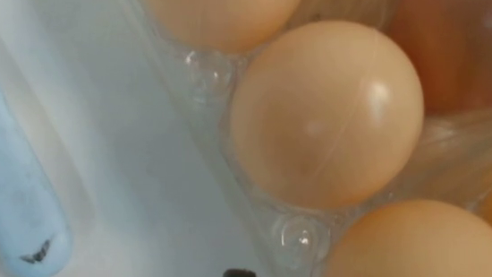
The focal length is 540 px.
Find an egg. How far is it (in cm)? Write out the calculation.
Position in the image: (326, 114)
Endpoints: (257, 185), (396, 46)
Apparent size = √((396 − 257)² + (185 − 46)²) = 197 px
Physical size ≈ 4.6 cm
Depth = focal length × physical size / apparent size = 540 × 4.6 / 197 = 12.6 cm
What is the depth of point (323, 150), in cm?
12.4
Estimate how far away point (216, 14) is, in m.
0.137
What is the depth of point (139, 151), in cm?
18.2
